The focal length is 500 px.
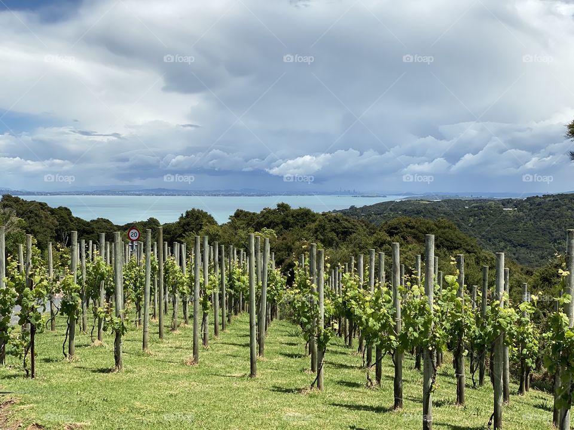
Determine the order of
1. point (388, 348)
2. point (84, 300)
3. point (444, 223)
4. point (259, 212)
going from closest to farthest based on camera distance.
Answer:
1. point (388, 348)
2. point (84, 300)
3. point (444, 223)
4. point (259, 212)

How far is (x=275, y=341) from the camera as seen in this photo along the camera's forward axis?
67.4 ft

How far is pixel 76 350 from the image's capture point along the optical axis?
593 inches

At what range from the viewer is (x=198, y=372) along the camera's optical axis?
42.7 feet

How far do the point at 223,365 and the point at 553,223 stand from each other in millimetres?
53779

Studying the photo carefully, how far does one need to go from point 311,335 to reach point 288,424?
108 inches

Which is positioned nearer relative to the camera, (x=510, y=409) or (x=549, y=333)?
(x=549, y=333)

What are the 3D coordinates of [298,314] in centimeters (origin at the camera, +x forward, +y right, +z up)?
(1705, 40, -341)

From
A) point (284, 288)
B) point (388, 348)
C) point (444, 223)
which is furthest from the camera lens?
point (444, 223)

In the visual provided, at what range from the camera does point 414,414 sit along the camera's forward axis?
9.80 meters

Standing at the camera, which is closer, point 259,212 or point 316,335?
point 316,335

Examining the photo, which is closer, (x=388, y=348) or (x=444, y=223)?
(x=388, y=348)

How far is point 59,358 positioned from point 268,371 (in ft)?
18.9

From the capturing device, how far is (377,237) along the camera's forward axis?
51.0 m

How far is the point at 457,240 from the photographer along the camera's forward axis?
156 feet

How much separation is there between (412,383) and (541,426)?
4.26 meters

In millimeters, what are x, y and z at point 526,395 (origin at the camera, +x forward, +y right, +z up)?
(14969, 7206, -5424)

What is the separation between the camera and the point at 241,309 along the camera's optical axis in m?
29.6

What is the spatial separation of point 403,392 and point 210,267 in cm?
1639

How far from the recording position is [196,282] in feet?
46.9

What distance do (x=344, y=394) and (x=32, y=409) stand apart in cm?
644

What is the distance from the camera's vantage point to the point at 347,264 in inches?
1026

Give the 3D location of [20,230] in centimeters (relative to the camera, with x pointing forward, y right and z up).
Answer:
(3925, -2102, -125)
